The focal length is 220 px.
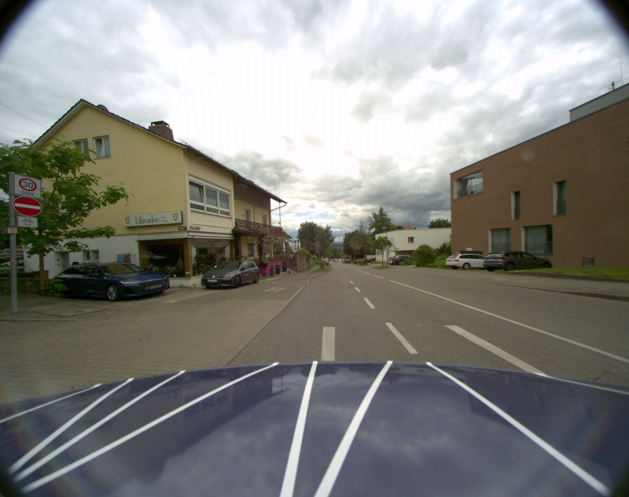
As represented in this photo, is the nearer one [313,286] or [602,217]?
[313,286]

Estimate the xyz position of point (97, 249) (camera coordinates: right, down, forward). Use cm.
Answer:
(-1209, -9, 1226)

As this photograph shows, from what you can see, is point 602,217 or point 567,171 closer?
point 602,217

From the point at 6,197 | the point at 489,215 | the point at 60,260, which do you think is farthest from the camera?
the point at 489,215

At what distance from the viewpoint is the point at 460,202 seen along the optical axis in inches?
1023

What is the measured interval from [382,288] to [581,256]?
1639 cm

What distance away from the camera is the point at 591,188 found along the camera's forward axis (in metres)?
15.0

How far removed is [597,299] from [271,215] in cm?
2420

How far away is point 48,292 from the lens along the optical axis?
839 centimetres

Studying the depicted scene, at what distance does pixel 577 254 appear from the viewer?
52.2 ft

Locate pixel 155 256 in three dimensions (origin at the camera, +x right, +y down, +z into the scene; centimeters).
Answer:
(-1114, 36, 1532)

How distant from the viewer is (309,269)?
113 ft

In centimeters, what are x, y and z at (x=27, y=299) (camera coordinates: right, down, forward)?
(-1044, 177, 799)

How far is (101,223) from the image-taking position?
12.0 metres

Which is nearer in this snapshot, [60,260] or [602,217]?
[60,260]

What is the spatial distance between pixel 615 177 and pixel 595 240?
406 centimetres

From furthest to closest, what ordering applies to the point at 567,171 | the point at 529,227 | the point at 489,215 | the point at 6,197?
1. the point at 489,215
2. the point at 529,227
3. the point at 567,171
4. the point at 6,197

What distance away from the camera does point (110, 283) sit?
318 inches

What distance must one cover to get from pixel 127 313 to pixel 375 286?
1028 centimetres

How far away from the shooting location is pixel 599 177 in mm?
14625

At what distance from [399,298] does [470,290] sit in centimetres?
414

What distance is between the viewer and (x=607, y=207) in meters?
14.3

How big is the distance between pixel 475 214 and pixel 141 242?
29.6 meters
